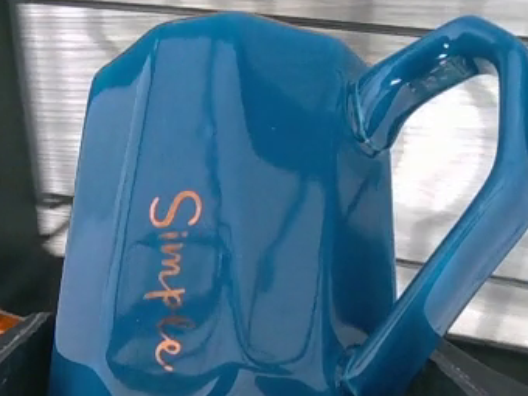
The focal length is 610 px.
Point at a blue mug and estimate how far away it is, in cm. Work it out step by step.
Pixel: (236, 331)
Edge pixels: (65, 273), (464, 310)
Span in the image = sqrt((464 - 65)^2 + (310 - 273)^2) = 401 px
Actual span: about 7.3 cm
Distance from the camera = focal length * actual span / span in the image = 610 * 7.3 / 401 = 11.1 cm
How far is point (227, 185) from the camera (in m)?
0.108
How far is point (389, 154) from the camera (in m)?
0.123
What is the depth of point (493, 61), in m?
0.104
